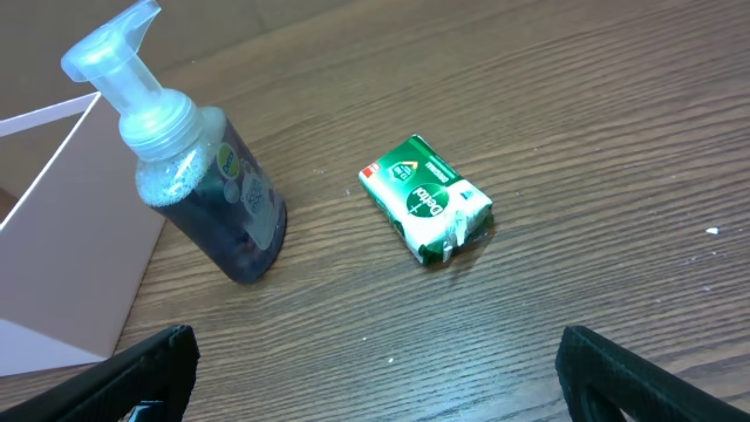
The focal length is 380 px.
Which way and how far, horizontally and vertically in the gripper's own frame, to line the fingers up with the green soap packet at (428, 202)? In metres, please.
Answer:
0.035 m right, 0.025 m down
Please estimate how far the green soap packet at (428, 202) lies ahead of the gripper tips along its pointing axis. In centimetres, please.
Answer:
~15.1 cm
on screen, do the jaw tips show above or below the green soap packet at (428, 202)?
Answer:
below
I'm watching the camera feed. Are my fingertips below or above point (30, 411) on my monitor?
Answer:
above
